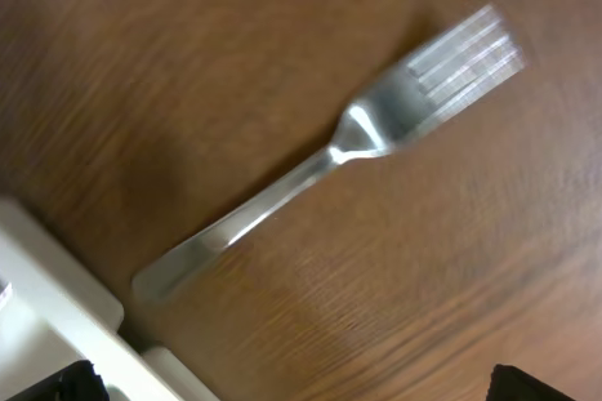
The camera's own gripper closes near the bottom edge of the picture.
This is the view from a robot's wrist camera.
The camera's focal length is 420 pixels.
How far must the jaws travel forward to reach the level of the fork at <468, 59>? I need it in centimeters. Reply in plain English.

The fingertips would draw even with the fork at <468, 59> after a forward move of 9.8 cm.

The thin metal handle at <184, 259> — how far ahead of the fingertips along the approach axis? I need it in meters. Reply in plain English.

In the gripper's forward direction, the gap from the tips to the thin metal handle at <184, 259> measures 0.105 m.

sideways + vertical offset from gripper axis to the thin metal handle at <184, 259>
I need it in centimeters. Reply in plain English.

In the end effector's frame, pointing the fingers straight at the thin metal handle at <184, 259> calls for a shift of 5.2 cm to the left and 2.5 cm down.

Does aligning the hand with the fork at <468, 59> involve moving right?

yes

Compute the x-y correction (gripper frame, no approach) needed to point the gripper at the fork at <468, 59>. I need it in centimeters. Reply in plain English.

The sideways and vertical offset from the gripper's axis to the fork at <468, 59> is 6.6 cm to the right and 6.5 cm up.

